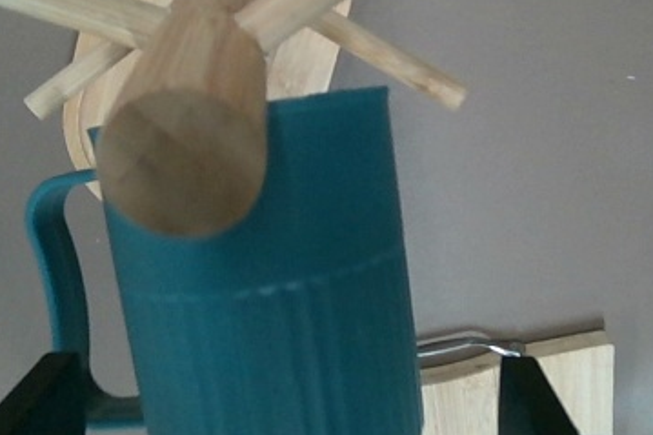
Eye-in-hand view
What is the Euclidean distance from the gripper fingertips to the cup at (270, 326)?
roughly 5.1 cm
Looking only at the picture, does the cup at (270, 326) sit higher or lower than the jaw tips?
higher
